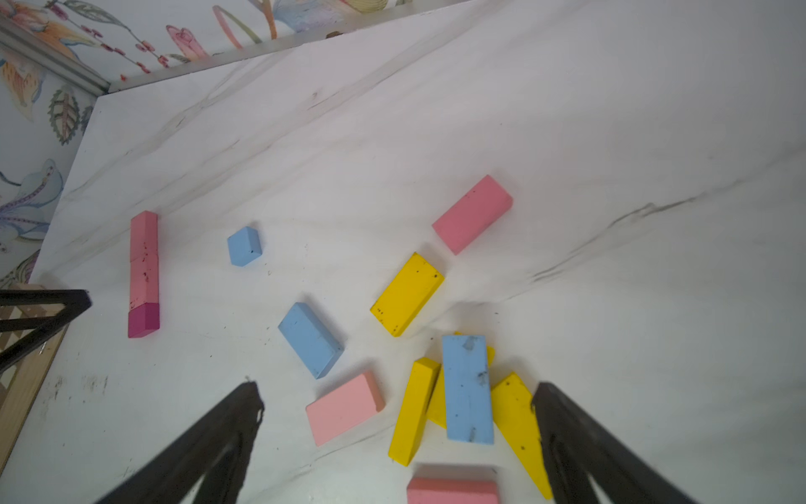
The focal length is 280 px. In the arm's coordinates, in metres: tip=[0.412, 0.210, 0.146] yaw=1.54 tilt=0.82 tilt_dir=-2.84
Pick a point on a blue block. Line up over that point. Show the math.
Blue block: at (466, 389)
Spot straight below the gripper: (446, 369)
Gap right in the image ~ 0.012 m
Gap up in the image ~ -0.011 m
Image right, in the arm's axes = (cos(yaw), sin(yaw)) = (cos(1.54), sin(1.54)) = (0.031, 1.000)
Image up, in the arm's axes = (-sin(yaw), cos(yaw)) = (-1.000, 0.031)
Move = gap right * image right + gap up * image up = 0.012 * (0.031, 1.000) + (-0.011) * (-1.000, 0.031) = (0.011, 0.012) m
Goal = tip + move = (0.412, 0.210) + (0.011, 0.012) = (0.423, 0.222) m
Length of the move = sqrt(0.011**2 + 0.012**2) = 0.016 m
Lined up to begin with (within 0.02 m)? 0.016 < 0.02, so yes
